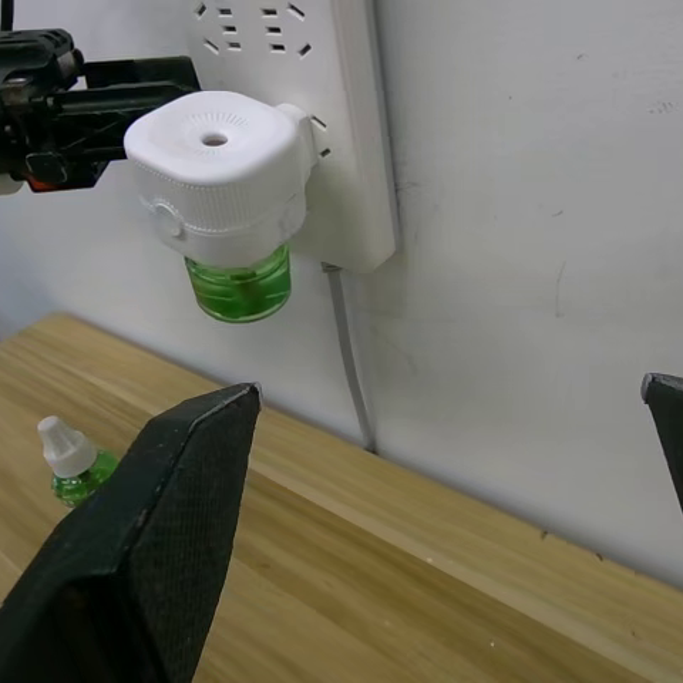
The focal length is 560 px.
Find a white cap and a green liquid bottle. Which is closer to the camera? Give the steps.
White cap: pixel (70, 451), depth ≈ 36.2 cm
Green liquid bottle: pixel (234, 295), depth ≈ 23.0 cm
Comparison: 23.0 < 36.2
Answer: green liquid bottle
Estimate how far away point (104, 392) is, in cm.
48.6
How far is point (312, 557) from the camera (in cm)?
33.4
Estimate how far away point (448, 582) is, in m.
0.315
